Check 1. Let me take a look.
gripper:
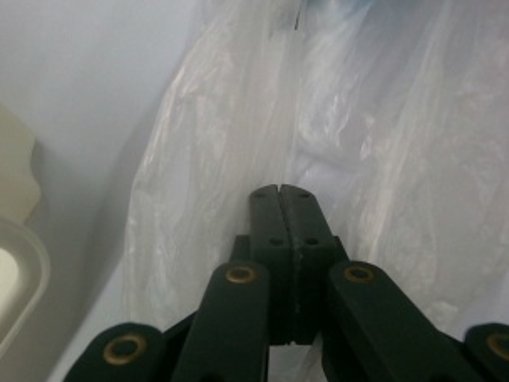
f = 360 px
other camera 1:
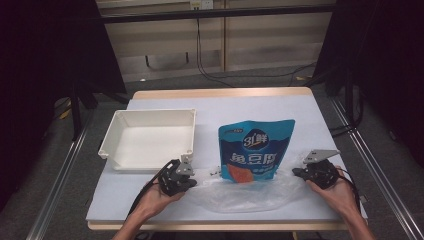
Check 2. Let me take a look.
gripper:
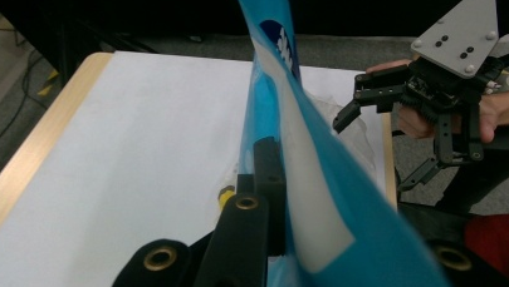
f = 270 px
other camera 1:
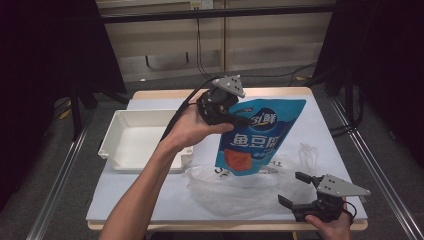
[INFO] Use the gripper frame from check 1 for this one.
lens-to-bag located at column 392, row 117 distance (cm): 12
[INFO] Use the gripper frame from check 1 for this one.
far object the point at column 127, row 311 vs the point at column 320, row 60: point at column 320, row 60
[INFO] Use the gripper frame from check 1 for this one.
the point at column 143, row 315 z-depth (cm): 9
